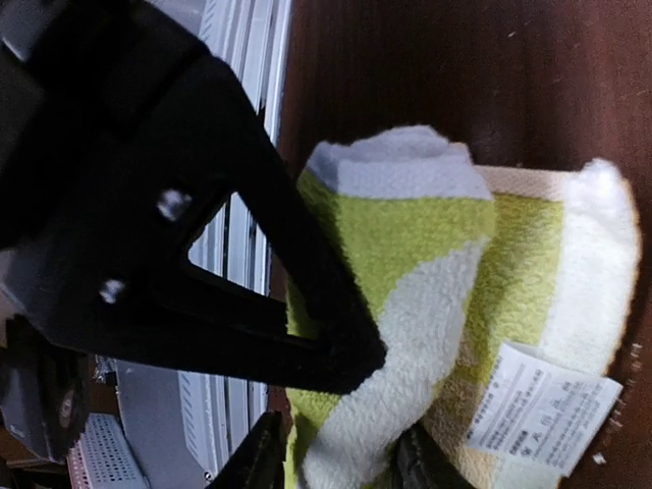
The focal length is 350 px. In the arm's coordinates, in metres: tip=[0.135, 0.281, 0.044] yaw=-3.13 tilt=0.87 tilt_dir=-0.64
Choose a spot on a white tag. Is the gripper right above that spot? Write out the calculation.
White tag: at (542, 412)
Spot straight below the gripper: (336, 427)
Error right in the image ≈ 0.052 m
Error up in the image ≈ 0.002 m
Image right, in the arm's axes = (cos(yaw), sin(yaw)) = (cos(-3.13), sin(-3.13)) = (-1.000, -0.012)
Image up, in the arm's axes = (-sin(yaw), cos(yaw)) = (0.012, -1.000)
Move = error right × image right + error up × image up = 0.052 × (-1.000, -0.012) + 0.002 × (0.012, -1.000) = (-0.052, -0.003) m
Target = tip + move = (0.135, 0.281) + (-0.052, -0.003) = (0.083, 0.278) m
Length of the move = √((-0.052)² + (-0.003)²) = 0.052 m
Lined up (within 0.02 m)? 0.052 ≥ 0.02, so no
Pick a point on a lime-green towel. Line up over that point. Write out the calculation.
Lime-green towel: at (399, 198)
Spot straight below the gripper: (336, 427)
Error right in the image ≈ 0.026 m
Error up in the image ≈ 0.063 m
Image right, in the arm's axes = (cos(yaw), sin(yaw)) = (cos(-3.13), sin(-3.13)) = (-1.000, -0.012)
Image up, in the arm's axes = (-sin(yaw), cos(yaw)) = (0.012, -1.000)
Move = error right × image right + error up × image up = 0.026 × (-1.000, -0.012) + 0.063 × (0.012, -1.000) = (-0.025, -0.063) m
Target = tip + move = (0.135, 0.281) + (-0.025, -0.063) = (0.110, 0.218) m
Length of the move = √((-0.025)² + (-0.063)²) = 0.068 m
Already lined up (within 0.02 m)? 0.068 ≥ 0.02, so no
